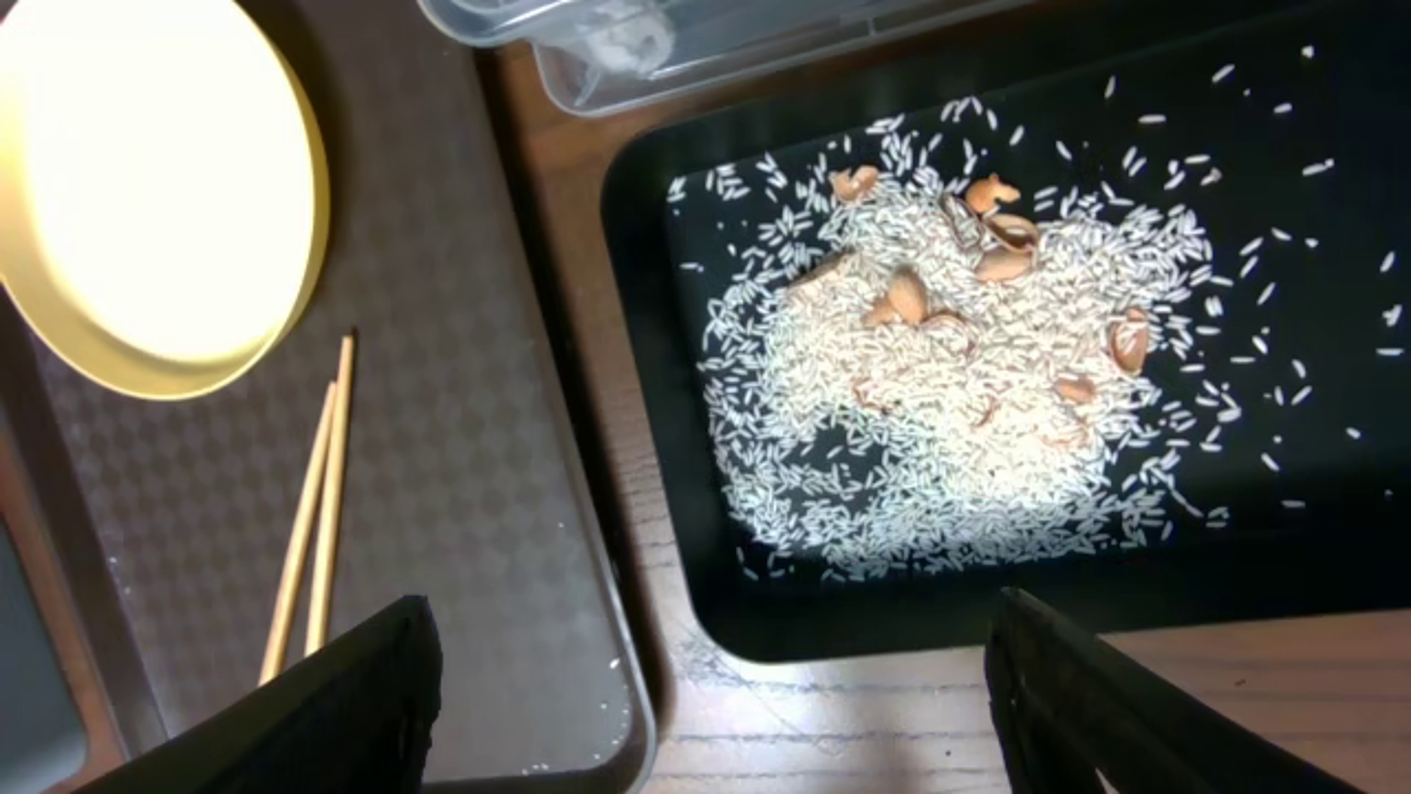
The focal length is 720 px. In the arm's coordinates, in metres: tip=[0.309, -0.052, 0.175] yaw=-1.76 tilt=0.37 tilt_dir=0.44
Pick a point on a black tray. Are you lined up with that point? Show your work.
Black tray: pixel (1295, 563)
Spot straight below the gripper: (809, 425)
Gap right in the picture ≈ 0.160 m
Gap up in the picture ≈ -0.037 m
Picture right, in the arm's axes = (cos(yaw), sin(yaw)) = (cos(-1.76), sin(-1.76)) = (-0.188, -0.982)
Picture up, in the arm's axes = (-sin(yaw), cos(yaw)) = (0.982, -0.188)
Move = gap right * picture right + gap up * picture up = 0.160 * (-0.188, -0.982) + (-0.037) * (0.982, -0.188) = (-0.066, -0.150) m
Goal = tip + move = (0.309, -0.052) + (-0.066, -0.150) = (0.243, -0.202) m
Distance to move = sqrt((-0.066)^2 + (-0.150)^2) = 0.164 m
Lined up (within 0.02 m)? 0.164 >= 0.02, so no
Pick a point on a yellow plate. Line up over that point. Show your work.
Yellow plate: pixel (164, 166)
Spot straight below the gripper: (809, 425)
Gap right in the picture ≈ -0.292 m
Gap up in the picture ≈ 0.105 m
Picture right, in the arm's axes = (cos(yaw), sin(yaw)) = (cos(-1.76), sin(-1.76)) = (-0.188, -0.982)
Picture up, in the arm's axes = (-sin(yaw), cos(yaw)) = (0.982, -0.188)
Move = gap right * picture right + gap up * picture up = -0.292 * (-0.188, -0.982) + 0.105 * (0.982, -0.188) = (0.158, 0.267) m
Goal = tip + move = (0.309, -0.052) + (0.158, 0.267) = (0.467, 0.215) m
Distance to move = sqrt(0.158^2 + 0.267^2) = 0.310 m
Lined up to begin with (within 0.02 m)? 0.310 >= 0.02, so no
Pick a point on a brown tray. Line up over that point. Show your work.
Brown tray: pixel (159, 481)
Spot straight below the gripper: (809, 425)
Gap right in the picture ≈ -0.320 m
Gap up in the picture ≈ -0.045 m
Picture right, in the arm's axes = (cos(yaw), sin(yaw)) = (cos(-1.76), sin(-1.76)) = (-0.188, -0.982)
Picture up, in the arm's axes = (-sin(yaw), cos(yaw)) = (0.982, -0.188)
Move = gap right * picture right + gap up * picture up = -0.320 * (-0.188, -0.982) + (-0.045) * (0.982, -0.188) = (0.016, 0.323) m
Goal = tip + move = (0.309, -0.052) + (0.016, 0.323) = (0.325, 0.271) m
Distance to move = sqrt(0.016^2 + 0.323^2) = 0.323 m
Lined up to begin with (within 0.02 m)? 0.323 >= 0.02, so no
